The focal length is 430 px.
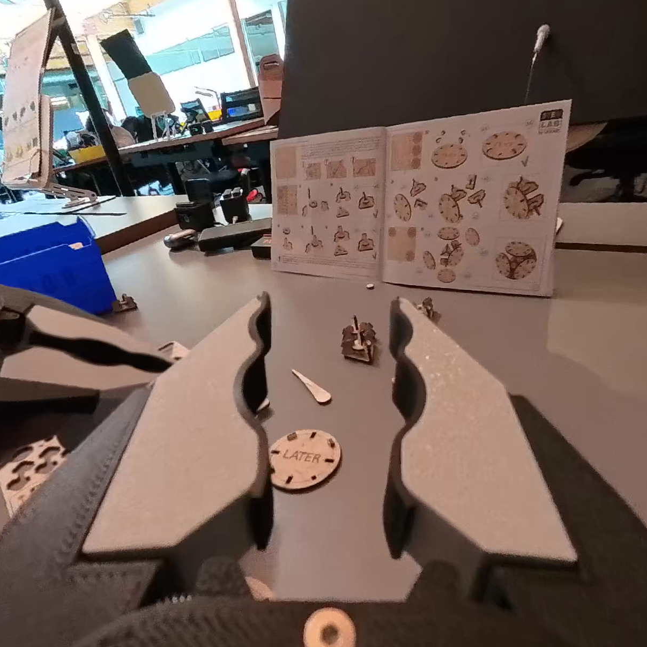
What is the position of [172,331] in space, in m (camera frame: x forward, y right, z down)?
(0.508, -0.175, 0.010)

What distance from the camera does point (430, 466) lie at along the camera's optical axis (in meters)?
0.074

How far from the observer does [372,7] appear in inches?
19.56

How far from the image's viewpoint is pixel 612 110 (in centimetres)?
36.5

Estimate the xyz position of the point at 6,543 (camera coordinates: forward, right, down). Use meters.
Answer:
(0.063, -0.046, 0.032)

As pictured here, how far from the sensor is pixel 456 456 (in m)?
0.076

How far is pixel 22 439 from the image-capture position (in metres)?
0.213

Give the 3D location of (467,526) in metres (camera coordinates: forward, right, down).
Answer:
(0.064, 0.022, 0.031)

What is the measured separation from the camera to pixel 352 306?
0.472 metres

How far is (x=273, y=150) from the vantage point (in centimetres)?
57.8

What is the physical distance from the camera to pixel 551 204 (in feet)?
1.282

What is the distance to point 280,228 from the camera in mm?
593
